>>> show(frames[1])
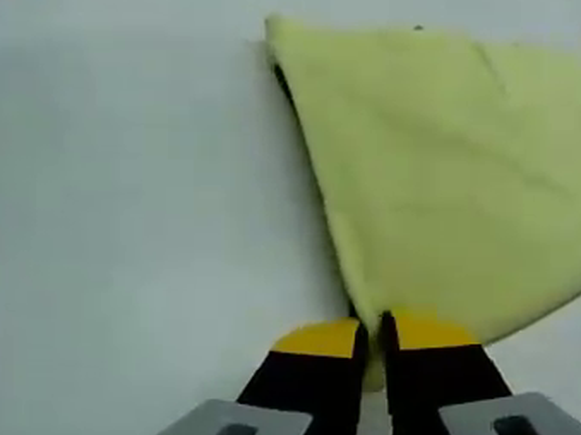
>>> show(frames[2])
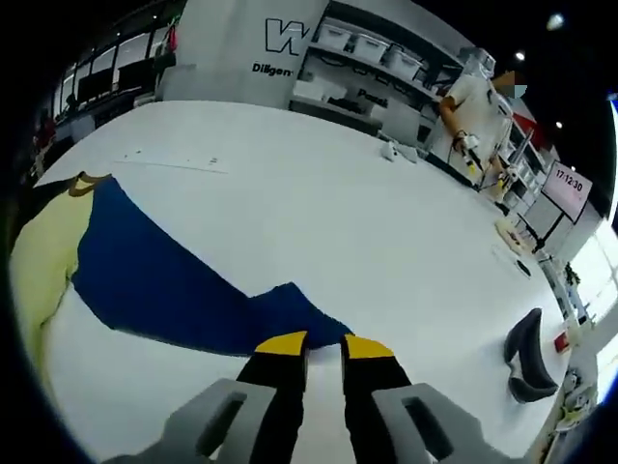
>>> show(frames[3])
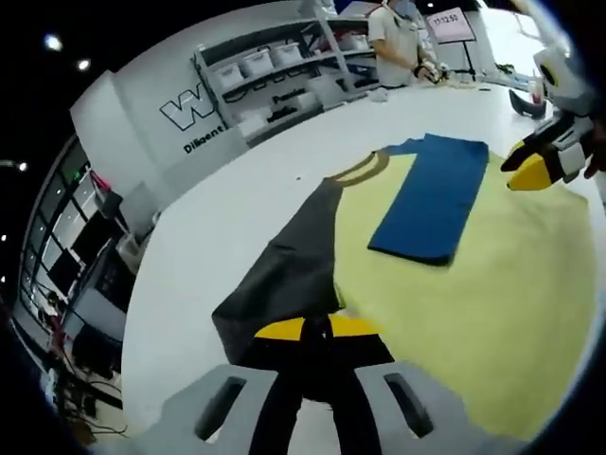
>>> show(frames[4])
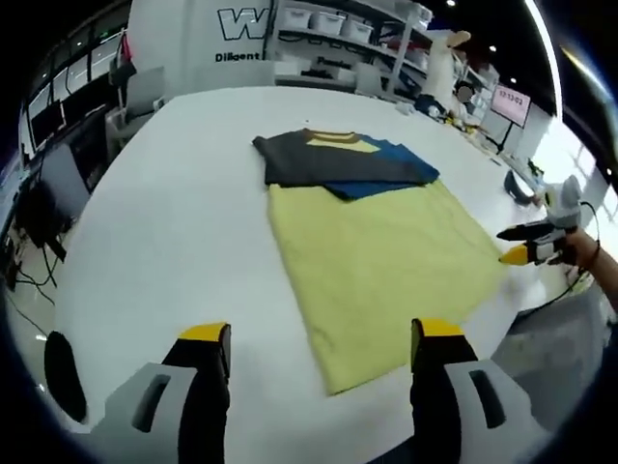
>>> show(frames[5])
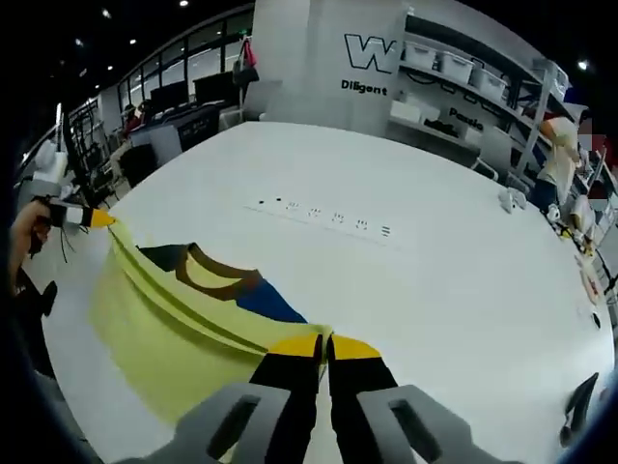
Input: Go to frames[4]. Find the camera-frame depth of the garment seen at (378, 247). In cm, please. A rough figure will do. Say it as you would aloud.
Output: Twenty-three centimetres.
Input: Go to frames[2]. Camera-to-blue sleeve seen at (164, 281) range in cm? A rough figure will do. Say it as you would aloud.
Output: Fifteen centimetres.
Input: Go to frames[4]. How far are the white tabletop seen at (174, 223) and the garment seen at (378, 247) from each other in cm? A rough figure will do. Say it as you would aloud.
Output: Twenty-four centimetres.
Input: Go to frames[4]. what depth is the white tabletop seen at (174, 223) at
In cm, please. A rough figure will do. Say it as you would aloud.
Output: Twenty centimetres.
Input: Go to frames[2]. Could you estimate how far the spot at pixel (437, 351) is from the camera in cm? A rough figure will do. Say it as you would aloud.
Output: Nineteen centimetres.
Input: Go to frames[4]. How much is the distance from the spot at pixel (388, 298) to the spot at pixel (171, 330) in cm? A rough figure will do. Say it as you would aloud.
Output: Twenty centimetres.
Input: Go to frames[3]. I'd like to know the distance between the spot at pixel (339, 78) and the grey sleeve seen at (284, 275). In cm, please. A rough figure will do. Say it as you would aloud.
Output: Two hundred seventy-eight centimetres.
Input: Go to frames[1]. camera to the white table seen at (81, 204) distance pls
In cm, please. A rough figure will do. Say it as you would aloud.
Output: Fifteen centimetres.
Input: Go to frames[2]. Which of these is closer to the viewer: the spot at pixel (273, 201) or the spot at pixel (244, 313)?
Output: The spot at pixel (244, 313).
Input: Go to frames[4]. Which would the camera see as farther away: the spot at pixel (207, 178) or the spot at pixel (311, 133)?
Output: The spot at pixel (311, 133).
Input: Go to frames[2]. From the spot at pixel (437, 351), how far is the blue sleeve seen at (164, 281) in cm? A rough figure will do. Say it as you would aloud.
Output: Thirty-one centimetres.
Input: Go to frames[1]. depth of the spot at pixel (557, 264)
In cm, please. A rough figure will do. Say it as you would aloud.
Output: Fifteen centimetres.
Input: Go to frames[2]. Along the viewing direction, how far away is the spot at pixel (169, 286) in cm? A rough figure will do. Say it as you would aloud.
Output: Fifteen centimetres.
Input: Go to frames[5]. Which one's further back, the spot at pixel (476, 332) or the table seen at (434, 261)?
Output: The table seen at (434, 261).
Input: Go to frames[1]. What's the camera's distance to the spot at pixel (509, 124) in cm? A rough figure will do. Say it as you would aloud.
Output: Twenty centimetres.
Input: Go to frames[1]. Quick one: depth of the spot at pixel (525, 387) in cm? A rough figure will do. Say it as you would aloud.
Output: Twelve centimetres.
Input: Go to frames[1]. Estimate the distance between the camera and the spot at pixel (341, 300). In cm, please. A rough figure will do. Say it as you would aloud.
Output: Fourteen centimetres.
